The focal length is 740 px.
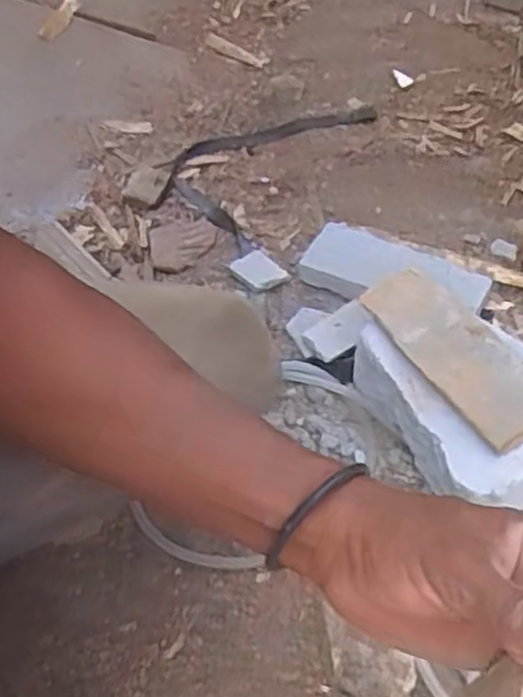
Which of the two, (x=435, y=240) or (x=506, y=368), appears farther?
(x=435, y=240)

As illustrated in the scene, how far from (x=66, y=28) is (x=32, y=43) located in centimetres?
6.1

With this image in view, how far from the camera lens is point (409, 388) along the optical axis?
25.27 inches

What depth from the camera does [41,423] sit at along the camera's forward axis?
1.198 feet

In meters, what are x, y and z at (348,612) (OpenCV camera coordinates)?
(0.040, 0.120, 0.341)

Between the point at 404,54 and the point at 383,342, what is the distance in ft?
1.80

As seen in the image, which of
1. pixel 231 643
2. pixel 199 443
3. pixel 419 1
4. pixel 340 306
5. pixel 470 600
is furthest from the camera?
pixel 419 1

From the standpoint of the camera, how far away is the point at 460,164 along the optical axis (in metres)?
0.91

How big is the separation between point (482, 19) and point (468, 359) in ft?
2.21

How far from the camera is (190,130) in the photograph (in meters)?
1.03

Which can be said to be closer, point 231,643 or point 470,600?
point 470,600

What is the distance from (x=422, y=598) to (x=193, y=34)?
105.3 centimetres

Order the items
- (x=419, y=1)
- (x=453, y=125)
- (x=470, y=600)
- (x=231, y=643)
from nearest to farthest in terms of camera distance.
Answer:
(x=470, y=600) → (x=231, y=643) → (x=453, y=125) → (x=419, y=1)

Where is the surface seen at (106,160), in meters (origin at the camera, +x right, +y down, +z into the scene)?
(-0.212, -0.259, 1.004)

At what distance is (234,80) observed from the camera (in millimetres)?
1080

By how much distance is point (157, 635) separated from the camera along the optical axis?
24.59 inches

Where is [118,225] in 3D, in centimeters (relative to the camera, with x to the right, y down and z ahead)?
(-18.2, -15.7, 93.8)

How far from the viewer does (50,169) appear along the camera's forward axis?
100.2 cm

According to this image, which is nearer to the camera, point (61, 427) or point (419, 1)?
point (61, 427)

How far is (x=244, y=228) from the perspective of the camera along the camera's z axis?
899mm

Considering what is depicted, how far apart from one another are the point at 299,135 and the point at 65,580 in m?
0.63

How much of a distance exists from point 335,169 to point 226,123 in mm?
199

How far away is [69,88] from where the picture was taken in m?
1.08
